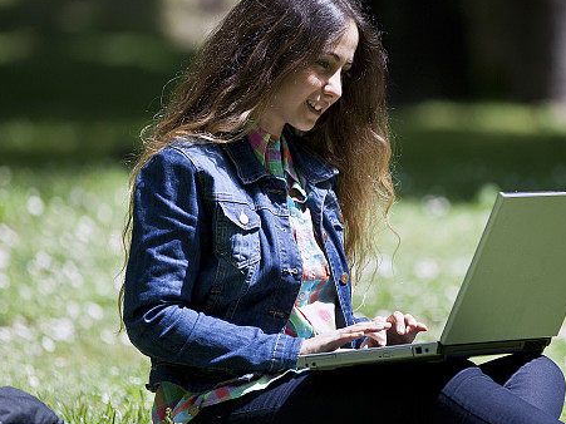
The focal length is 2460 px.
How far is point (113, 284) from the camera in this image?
14.2 meters

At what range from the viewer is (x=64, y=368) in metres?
11.6

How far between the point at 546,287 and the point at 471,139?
60.8 ft

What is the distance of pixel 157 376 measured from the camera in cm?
759

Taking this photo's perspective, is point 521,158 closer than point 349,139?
No

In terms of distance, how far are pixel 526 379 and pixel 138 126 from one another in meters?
20.7

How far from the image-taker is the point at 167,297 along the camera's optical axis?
280 inches

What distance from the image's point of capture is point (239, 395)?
7.43m

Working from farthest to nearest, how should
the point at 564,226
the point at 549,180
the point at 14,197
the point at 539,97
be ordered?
the point at 539,97, the point at 549,180, the point at 14,197, the point at 564,226

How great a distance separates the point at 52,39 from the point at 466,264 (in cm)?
2691

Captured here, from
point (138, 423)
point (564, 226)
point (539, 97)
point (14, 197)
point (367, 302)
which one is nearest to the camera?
point (564, 226)

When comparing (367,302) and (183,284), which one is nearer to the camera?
(183,284)

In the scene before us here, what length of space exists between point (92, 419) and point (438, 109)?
2288cm

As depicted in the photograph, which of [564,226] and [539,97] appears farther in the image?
[539,97]

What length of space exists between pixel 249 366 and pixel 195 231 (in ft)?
1.42

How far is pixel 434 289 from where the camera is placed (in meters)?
14.3

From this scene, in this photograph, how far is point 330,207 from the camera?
8218mm

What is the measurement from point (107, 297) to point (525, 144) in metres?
11.3

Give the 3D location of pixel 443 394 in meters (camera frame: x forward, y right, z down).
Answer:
(7.26, 0.47, 0.54)

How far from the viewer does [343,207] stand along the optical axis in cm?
857

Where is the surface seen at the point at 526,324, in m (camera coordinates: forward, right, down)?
(7.61, 0.75, 0.35)

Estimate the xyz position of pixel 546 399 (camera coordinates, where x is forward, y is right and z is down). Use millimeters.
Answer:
(7644, 820, 584)

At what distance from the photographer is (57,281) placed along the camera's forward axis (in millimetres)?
14267
